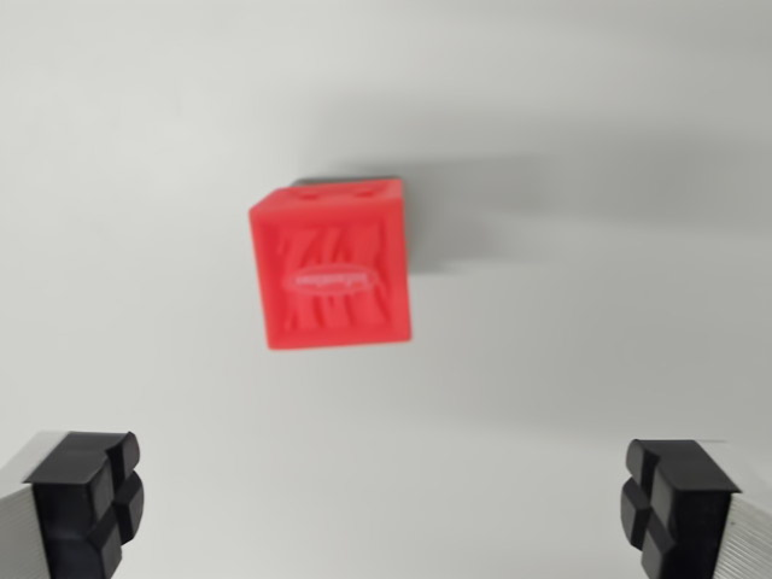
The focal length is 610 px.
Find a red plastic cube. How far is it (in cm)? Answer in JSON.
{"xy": [331, 253], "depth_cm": 21.8}
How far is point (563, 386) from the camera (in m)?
0.344
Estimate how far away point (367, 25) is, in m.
0.293
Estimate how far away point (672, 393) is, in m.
0.344
